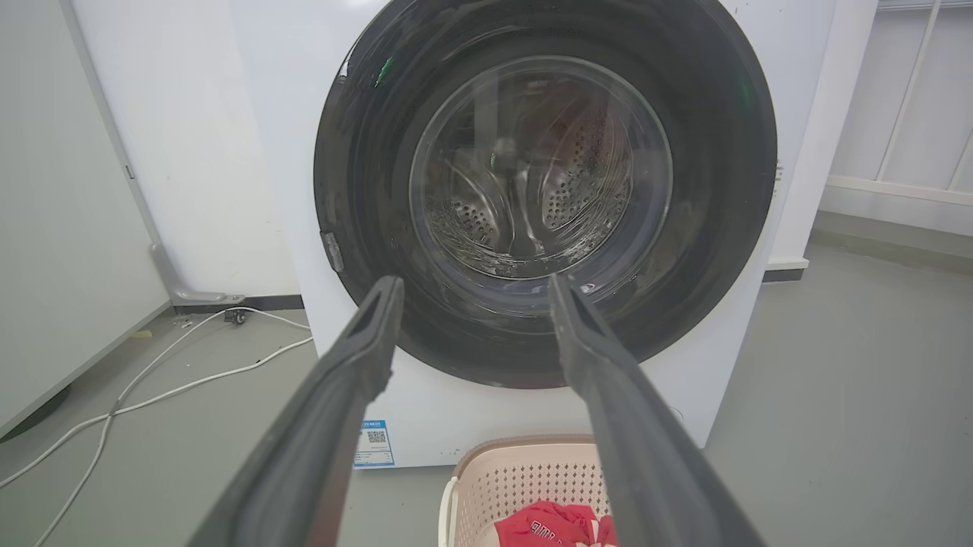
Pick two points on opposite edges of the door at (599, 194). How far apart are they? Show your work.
Real size ≈ 48.6 cm
Endpoints: (315, 194), (768, 194)
Size in pixels = 768 - 315 = 453 px
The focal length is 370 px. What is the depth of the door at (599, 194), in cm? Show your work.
Depth = focal length · real size / size in pixels = 370 · 48.6 / 453 = 39.7 cm
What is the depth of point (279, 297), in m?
1.158
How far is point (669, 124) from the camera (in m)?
0.385
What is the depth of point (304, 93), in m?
0.379
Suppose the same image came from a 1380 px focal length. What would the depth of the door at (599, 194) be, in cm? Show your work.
Depth = focal length · real size / size in pixels = 1380 · 48.6 / 453 = 148.1 cm
